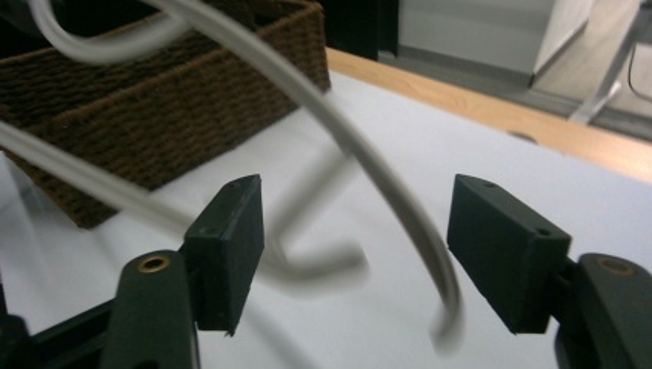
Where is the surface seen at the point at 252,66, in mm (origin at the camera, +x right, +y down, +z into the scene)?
(-88, -142, 405)

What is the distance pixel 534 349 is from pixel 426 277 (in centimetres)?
8.5

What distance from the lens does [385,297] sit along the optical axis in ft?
0.877

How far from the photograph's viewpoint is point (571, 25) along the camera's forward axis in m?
1.694

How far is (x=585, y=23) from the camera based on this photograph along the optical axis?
74.86 inches

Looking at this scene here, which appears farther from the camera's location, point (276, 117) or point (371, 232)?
point (276, 117)

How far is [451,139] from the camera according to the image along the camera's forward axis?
0.398 m

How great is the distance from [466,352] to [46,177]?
0.396m

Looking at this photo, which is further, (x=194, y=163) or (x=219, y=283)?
(x=194, y=163)

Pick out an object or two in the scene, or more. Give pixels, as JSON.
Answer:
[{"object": "bottom bar", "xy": [93, 188]}]

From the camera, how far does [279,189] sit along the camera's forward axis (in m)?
0.370

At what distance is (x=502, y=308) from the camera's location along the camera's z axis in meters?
0.078

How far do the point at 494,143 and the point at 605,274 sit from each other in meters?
0.358

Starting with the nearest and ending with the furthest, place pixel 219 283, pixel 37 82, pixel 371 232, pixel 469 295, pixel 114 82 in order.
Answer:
pixel 219 283
pixel 469 295
pixel 371 232
pixel 37 82
pixel 114 82

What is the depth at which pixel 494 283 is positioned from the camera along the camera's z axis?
0.081m

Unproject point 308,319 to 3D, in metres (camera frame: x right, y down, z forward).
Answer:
(-0.013, 0.106, 0.263)

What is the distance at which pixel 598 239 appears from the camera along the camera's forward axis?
28.1cm

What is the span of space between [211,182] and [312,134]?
0.140 m
